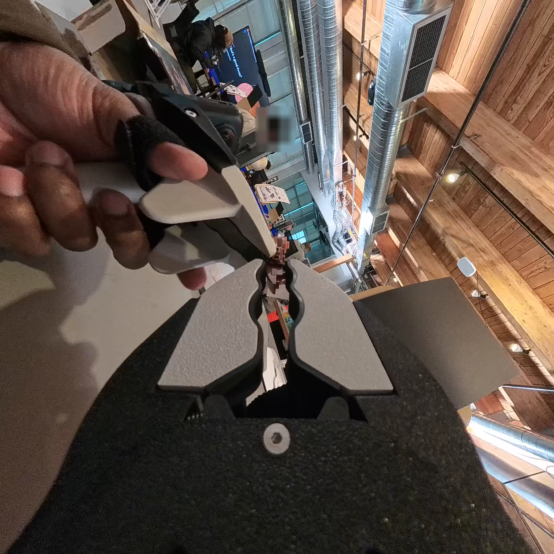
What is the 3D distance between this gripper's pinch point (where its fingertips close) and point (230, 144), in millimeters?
148

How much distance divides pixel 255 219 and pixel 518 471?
17.835ft

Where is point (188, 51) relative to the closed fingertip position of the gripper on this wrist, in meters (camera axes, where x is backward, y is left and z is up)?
(-3.046, 1.217, 3.087)

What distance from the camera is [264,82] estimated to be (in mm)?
4866

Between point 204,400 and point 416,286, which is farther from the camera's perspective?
point 416,286

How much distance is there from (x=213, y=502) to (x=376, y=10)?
520.3 centimetres

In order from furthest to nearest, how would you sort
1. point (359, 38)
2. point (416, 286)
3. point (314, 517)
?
point (359, 38), point (416, 286), point (314, 517)

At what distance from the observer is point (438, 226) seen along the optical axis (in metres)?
3.42

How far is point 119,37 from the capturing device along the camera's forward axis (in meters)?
0.37

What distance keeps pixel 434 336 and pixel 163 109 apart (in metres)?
0.68

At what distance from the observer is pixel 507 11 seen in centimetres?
199.2

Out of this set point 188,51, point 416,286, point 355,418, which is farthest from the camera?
point 188,51

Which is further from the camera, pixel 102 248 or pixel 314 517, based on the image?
pixel 102 248

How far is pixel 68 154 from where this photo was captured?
123mm

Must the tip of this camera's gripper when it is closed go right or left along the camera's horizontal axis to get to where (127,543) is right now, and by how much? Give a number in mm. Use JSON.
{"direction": "left", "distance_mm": 23}

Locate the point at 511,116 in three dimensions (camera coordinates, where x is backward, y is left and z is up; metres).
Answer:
(-2.278, -2.295, 1.576)

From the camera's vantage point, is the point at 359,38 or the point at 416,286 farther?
the point at 359,38

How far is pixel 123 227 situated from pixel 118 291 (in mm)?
94

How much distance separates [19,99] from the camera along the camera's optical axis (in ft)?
0.36

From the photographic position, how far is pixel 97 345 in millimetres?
164

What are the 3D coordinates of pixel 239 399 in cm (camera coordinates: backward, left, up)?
(-7.4, 1.2, -3.9)

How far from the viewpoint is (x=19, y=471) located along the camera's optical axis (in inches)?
4.17

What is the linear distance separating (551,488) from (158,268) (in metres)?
5.09

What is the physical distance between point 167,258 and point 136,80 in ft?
1.60

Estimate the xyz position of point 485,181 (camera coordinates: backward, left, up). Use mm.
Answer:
(-2841, -2552, 1173)

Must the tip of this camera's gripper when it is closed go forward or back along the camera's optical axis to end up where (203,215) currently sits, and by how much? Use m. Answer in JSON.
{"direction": "back", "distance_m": 0.024}

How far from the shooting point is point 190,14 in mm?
3026
